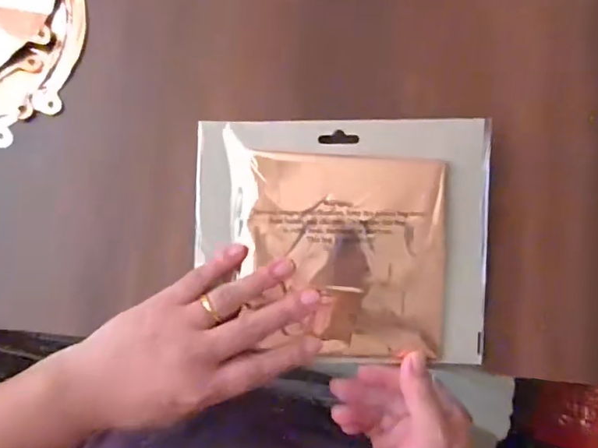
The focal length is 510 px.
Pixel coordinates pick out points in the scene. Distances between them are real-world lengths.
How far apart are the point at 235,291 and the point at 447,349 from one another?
14.7 centimetres

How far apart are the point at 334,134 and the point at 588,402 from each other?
622 mm

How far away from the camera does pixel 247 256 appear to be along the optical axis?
1.124ft

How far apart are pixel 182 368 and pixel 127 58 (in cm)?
21.6

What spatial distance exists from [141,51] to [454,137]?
8.80 inches

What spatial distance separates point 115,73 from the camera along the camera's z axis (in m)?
0.357

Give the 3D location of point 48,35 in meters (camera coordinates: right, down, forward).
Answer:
(-0.171, -0.129, 0.352)

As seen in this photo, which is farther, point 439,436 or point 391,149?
point 391,149

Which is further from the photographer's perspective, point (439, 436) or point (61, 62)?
point (61, 62)

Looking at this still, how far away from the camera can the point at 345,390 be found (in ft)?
1.113

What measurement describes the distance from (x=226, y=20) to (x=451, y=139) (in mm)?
181

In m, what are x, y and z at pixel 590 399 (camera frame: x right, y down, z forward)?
(0.412, 0.248, 0.716)

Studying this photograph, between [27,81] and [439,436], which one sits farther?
[27,81]

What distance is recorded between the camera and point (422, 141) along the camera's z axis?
0.343 meters

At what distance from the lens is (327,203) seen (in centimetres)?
34.0

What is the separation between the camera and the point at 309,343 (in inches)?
12.85

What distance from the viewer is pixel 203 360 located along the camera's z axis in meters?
0.300

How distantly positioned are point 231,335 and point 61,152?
0.174 metres

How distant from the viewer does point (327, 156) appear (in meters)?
0.350

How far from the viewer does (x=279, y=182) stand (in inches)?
13.70

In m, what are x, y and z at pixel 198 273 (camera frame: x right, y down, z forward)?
(-0.064, 0.032, 0.328)
